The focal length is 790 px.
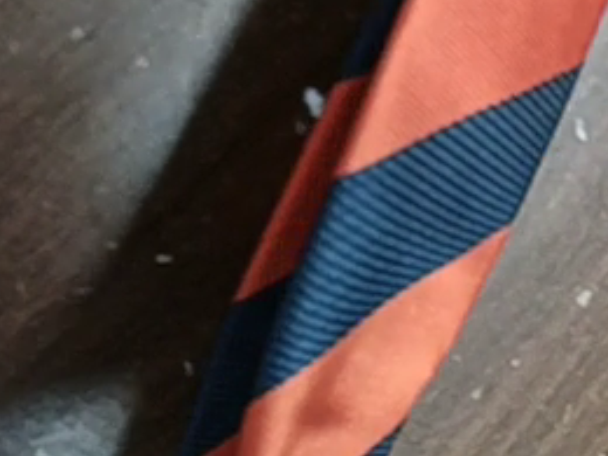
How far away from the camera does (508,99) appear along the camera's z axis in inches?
4.41

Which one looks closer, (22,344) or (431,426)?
(22,344)

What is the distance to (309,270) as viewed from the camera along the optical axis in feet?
0.326

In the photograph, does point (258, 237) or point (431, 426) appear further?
point (431, 426)

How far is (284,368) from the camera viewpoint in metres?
0.100

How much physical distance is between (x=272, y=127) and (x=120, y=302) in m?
0.035

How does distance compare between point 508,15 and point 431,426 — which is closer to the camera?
point 508,15

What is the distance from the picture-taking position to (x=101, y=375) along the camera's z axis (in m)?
0.118

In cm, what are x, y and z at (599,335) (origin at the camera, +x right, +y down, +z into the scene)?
(6.0, 2.3, 15.3)

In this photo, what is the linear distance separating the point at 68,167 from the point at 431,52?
5.2cm

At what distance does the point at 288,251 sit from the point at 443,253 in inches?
0.92

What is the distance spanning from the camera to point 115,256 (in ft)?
0.370

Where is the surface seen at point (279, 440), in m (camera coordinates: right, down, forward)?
(-0.003, 0.028, 0.100)

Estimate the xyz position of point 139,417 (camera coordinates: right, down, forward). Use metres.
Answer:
(-0.026, 0.031, 0.123)

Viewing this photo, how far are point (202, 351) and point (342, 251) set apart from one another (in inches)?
1.33

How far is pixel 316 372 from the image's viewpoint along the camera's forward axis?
0.104 meters

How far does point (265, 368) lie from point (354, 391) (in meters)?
0.018

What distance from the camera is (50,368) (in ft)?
0.377

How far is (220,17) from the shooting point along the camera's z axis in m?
0.107

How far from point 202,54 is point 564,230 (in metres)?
0.075

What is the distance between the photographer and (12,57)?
0.323ft
